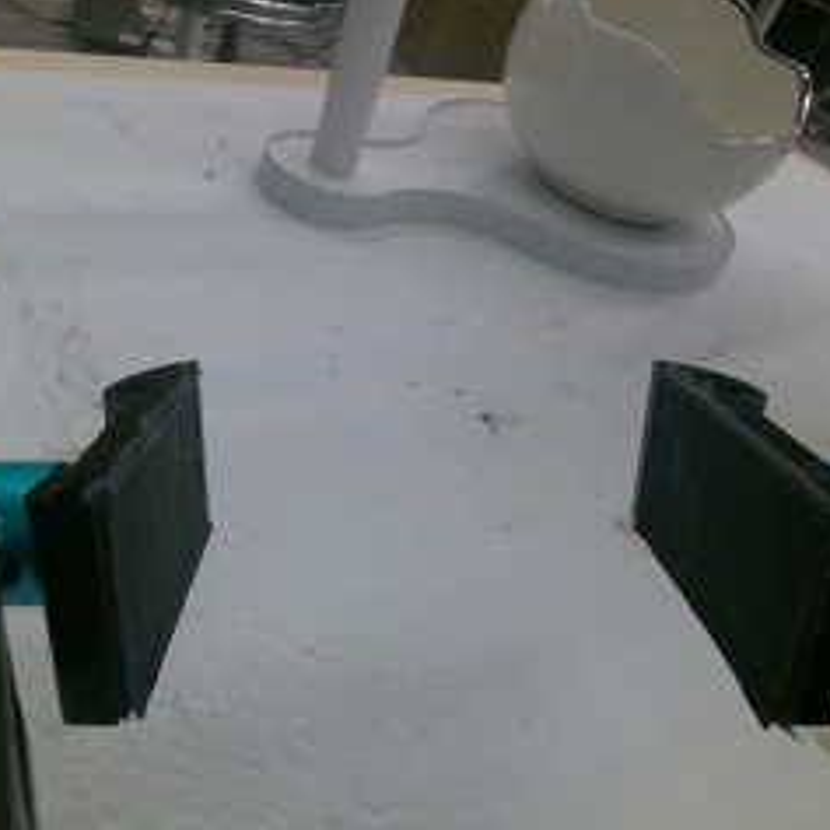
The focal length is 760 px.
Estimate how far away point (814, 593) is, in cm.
7.4
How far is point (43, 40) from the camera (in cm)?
193.9
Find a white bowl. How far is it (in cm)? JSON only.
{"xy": [660, 103], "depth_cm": 29.6}
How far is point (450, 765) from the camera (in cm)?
15.4
